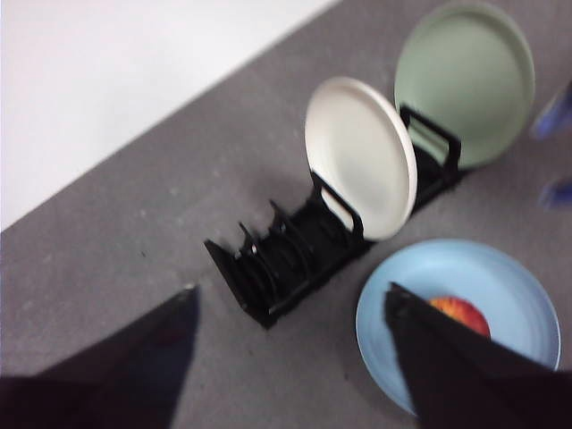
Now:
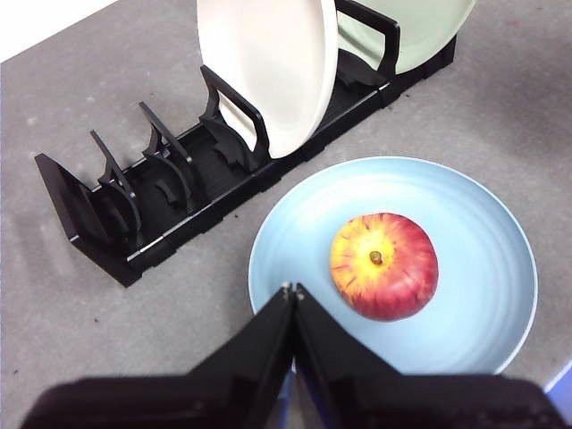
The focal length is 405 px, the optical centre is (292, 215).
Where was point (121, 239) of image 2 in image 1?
[261, 295]
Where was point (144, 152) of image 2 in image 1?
[269, 229]
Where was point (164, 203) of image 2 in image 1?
[287, 268]
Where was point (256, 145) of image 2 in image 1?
[353, 230]
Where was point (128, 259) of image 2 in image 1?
[269, 311]
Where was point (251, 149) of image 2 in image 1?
[349, 231]
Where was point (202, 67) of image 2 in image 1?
[311, 169]
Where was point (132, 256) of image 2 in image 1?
[272, 309]
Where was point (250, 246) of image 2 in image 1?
[354, 304]
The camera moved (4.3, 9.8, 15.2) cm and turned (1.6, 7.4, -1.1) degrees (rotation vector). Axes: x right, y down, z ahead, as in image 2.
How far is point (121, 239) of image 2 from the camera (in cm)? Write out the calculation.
In image 1: (261, 295)
Lens distortion: small
Without the rotation = (261, 295) rotated by (-1.6, -7.4, 1.1) degrees = (206, 307)
Parallax in x = 206 - 121 = 85 px
Pixels from centre = 206 - 292 = -86 px
Depth = (focal length * move right - pixels from centre * move ahead) / parallax = (405 * 4.3 - (-86) * 15.2) / 85 = (1741.5 - (-1307.2)) / 85 = 3048.7 / 85 = 35.9 cm
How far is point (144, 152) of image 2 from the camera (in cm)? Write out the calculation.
In image 1: (269, 229)
Lens distortion: small
Without the rotation = (269, 229) rotated by (-1.6, -7.4, 1.1) degrees = (215, 240)
Parallax in y = 240 - 152 = 88 px
Pixels from centre = 240 - 215 = 25 px
Depth = (focal length * move down - pixels from centre * move ahead) / parallax = (405 * 9.8 - 25 * 15.2) / 88 = (3969 - 380) / 88 = 3589 / 88 = 40.8 cm
